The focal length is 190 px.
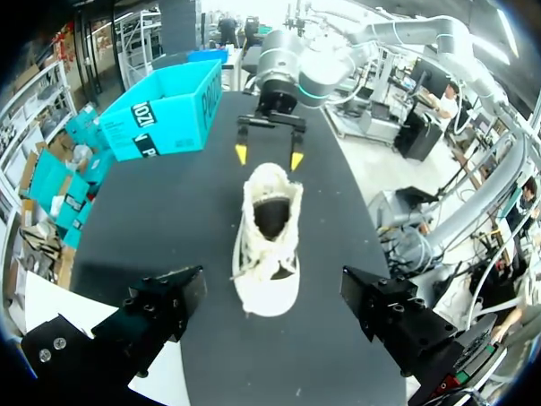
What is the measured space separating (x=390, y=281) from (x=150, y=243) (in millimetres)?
360

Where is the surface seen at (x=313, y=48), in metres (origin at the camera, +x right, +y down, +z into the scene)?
(0.108, -0.386, 0.349)

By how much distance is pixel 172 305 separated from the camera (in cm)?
6.3

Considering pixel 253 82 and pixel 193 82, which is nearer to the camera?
pixel 253 82

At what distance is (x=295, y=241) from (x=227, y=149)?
0.31m

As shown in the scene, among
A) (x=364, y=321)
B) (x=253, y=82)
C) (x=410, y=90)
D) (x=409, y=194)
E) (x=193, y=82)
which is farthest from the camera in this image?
(x=410, y=90)

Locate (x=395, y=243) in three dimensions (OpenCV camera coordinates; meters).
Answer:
(0.748, 0.240, 0.939)

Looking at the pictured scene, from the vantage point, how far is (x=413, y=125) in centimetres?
159.8

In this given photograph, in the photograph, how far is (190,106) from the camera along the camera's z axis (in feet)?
1.11

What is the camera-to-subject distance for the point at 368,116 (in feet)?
5.44

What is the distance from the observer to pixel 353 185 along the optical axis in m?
0.43

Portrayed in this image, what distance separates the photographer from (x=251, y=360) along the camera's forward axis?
206 mm

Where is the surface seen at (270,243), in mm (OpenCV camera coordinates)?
(1, 51, 235)

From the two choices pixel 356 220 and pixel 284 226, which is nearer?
pixel 284 226

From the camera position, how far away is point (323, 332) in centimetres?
24.0

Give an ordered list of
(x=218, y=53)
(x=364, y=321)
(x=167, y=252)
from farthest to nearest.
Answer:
(x=218, y=53) → (x=167, y=252) → (x=364, y=321)

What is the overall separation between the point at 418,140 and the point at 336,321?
230.8 centimetres

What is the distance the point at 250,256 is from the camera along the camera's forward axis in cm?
23.6

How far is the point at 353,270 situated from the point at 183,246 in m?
0.29

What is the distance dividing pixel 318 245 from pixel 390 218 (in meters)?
0.85

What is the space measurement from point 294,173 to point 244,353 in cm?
37.3

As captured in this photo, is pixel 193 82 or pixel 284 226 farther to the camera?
pixel 193 82

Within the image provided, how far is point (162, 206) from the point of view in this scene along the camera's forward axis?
0.34 meters
